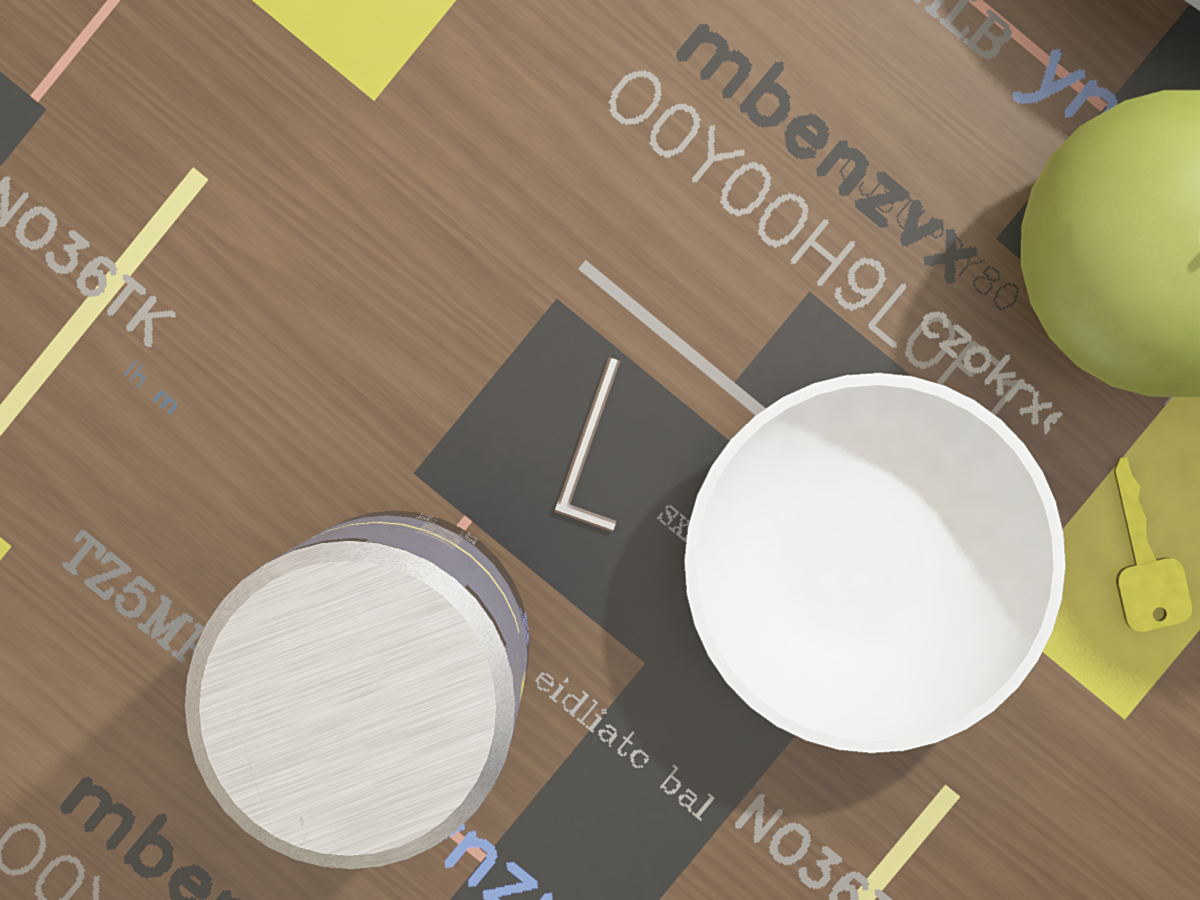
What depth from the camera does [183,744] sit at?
1.792 ft

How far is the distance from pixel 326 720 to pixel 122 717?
5.23 inches

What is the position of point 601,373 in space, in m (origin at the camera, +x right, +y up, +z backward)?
(0.000, 0.021, -0.543)

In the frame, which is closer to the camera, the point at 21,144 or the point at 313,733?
the point at 313,733

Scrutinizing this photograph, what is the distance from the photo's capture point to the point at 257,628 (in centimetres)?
43.5

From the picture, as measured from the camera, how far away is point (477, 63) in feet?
1.77

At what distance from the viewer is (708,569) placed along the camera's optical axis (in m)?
0.53

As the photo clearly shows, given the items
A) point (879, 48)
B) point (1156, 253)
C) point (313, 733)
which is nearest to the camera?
point (313, 733)

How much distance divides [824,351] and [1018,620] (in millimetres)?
90

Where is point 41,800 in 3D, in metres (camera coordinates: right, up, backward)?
(-0.156, -0.098, -0.547)

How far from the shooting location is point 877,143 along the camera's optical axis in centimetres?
54.1

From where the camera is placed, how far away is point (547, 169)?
0.54 meters

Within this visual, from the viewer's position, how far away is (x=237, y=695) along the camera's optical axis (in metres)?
0.43

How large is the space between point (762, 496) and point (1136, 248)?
0.403 feet

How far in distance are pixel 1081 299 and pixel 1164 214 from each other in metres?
0.03

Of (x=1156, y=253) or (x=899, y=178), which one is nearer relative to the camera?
(x=1156, y=253)

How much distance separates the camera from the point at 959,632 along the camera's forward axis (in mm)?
537
